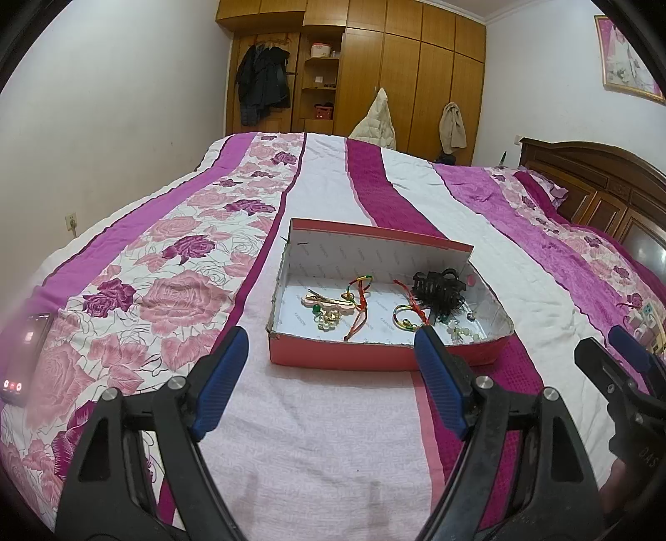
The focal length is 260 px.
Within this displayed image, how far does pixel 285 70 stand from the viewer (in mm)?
2328

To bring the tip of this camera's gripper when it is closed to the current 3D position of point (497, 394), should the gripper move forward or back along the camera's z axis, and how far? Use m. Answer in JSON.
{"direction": "back", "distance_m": 0.072}

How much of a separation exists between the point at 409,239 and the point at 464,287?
105 millimetres

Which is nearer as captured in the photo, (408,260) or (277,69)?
(408,260)

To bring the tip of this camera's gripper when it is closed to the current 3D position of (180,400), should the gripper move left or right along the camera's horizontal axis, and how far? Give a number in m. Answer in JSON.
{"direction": "left", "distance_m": 0.046}

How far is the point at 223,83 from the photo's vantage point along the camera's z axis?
92.08 inches

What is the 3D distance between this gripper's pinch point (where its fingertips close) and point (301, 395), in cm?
11.5

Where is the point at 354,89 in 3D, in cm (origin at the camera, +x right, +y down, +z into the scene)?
(25.7, -173.5, 208.5)

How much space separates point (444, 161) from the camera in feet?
7.714

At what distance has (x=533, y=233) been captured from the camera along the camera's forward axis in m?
0.733

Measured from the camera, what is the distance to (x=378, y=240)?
0.340 meters

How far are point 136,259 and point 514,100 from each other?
2.790m

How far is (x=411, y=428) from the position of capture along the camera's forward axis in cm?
18.4

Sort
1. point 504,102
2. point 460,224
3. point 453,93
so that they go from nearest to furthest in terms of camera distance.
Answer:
point 460,224 → point 504,102 → point 453,93

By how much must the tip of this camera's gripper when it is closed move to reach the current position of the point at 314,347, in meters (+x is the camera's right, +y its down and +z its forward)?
(-0.012, 0.037, 0.084)

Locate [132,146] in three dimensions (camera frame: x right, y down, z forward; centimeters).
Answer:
(-141.0, -85.6, 128.7)

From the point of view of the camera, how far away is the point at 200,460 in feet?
0.146

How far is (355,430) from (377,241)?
237 mm

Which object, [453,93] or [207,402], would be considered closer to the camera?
[207,402]

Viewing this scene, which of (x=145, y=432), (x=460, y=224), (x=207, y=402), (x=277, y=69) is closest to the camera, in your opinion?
(x=207, y=402)

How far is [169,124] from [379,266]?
7.458 feet

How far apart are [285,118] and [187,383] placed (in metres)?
3.191

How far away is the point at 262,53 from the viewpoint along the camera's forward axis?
216.1 cm

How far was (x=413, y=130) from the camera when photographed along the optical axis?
229.3 cm

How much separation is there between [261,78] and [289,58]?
427 millimetres

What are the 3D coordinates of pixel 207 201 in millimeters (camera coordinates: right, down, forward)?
(-309, -162, 583)
